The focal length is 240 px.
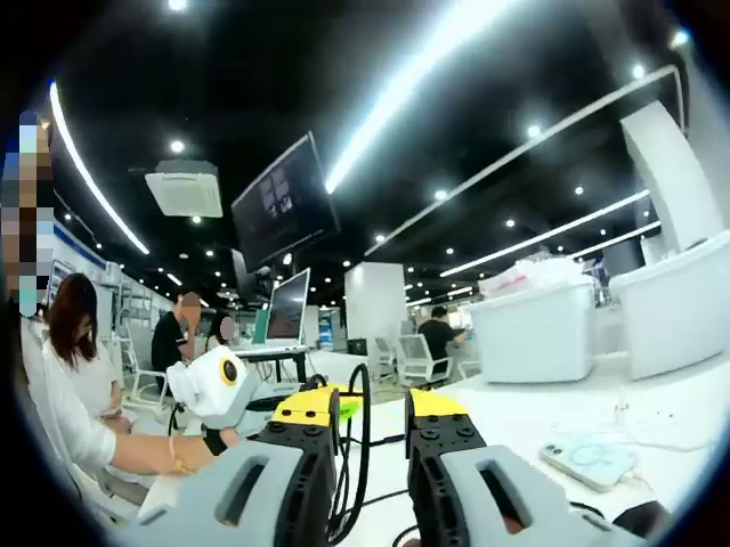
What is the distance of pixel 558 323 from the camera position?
49.7 cm

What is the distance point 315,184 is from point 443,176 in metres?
2.865

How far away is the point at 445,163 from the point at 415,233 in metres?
1.871

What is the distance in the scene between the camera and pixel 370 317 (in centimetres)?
499.7

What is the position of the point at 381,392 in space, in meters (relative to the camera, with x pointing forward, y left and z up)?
(3.424, -0.047, -1.830)

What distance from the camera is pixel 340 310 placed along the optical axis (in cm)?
585.1

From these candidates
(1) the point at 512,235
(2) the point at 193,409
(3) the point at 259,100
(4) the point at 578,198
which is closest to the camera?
(2) the point at 193,409

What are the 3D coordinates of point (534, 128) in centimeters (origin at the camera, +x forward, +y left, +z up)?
(187.7, -171.6, 161.5)

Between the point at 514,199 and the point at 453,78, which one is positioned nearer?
the point at 453,78

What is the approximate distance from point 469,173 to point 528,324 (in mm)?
3033

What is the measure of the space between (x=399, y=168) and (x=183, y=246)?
4.415 meters

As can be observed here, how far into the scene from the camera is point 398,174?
3.086 m

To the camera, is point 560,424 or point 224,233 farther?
point 224,233

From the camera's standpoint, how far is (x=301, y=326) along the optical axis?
69.6 cm

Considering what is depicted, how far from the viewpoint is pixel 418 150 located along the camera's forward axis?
104.68 inches

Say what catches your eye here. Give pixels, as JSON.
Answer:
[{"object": "phone", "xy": [584, 462]}]

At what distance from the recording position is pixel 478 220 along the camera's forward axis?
4.203 meters

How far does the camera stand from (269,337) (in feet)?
2.889
